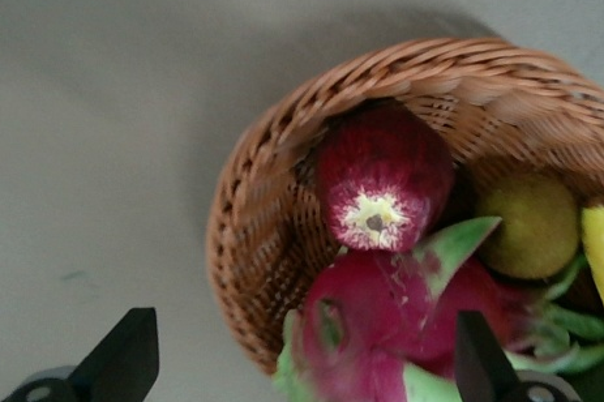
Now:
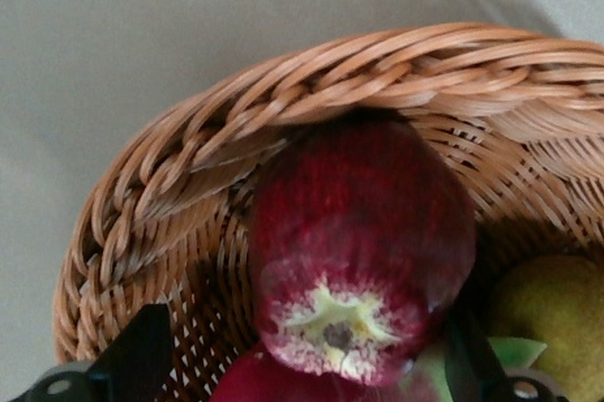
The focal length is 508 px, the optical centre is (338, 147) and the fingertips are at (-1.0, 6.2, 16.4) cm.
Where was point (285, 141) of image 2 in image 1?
[327, 128]
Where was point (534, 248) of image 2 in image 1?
[503, 174]
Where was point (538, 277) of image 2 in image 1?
[502, 187]
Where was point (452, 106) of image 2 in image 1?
[425, 89]
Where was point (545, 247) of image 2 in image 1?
[513, 173]
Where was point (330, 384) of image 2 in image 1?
[376, 266]
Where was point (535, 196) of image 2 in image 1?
[498, 140]
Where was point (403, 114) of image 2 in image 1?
[399, 99]
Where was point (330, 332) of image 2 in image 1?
[370, 221]
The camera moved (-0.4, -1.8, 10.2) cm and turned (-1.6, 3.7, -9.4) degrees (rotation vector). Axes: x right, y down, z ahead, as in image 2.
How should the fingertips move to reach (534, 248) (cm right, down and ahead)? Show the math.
In image 1: (503, 174)
Lens distortion: small
Corrected for the turn = (503, 174) rotated by (1.6, -3.7, 9.4) degrees = (462, 183)
Parallax in x = 462 − 534 = -72 px
Pixels from centre = 462 − 338 = 124 px
Depth = (focal length × move right − pixels from centre × move ahead) / parallax = (508 × (-0.4) − 124 × 10.2) / (-72) = (-203.2 − 1264.8) / (-72) = -1468 / (-72) = 20.4 cm
Right of the camera = (x − centre x) × depth / focal length = (534 − 338) × 20.4 / 508 = 7.9 cm
Down from the camera = (y − centre y) × depth / focal length = (248 − 147) × 20.4 / 508 = 4.1 cm
Offset = (right, down, depth) − fingertips = (7.9, 4.1, 20.4) − (-1.0, 6.2, 16.4) = (8.9, -2.1, 4.0) cm
Between the fingers? no
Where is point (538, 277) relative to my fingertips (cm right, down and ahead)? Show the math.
In image 1: (502, 187)
Lens distortion: small
Corrected for the turn = (502, 187) rotated by (1.6, -3.7, 9.4) degrees = (459, 195)
Parallax in y = 195 − 277 = -82 px
Pixels from centre = 195 − 147 = 48 px
Depth = (focal length × move down − pixels from centre × move ahead) / parallax = (508 × (-1.8) − 48 × 10.2) / (-82) = (-914.4 − 489.6) / (-82) = -1404 / (-82) = 17.1 cm
Right of the camera = (x − centre x) × depth / focal length = (538 − 338) × 17.1 / 508 = 6.7 cm
Down from the camera = (y − centre y) × depth / focal length = (277 − 147) × 17.1 / 508 = 4.4 cm
Offset = (right, down, depth) − fingertips = (6.7, 4.4, 17.1) − (-1.0, 6.2, 16.4) = (7.7, -1.8, 0.7) cm
Between the fingers? no
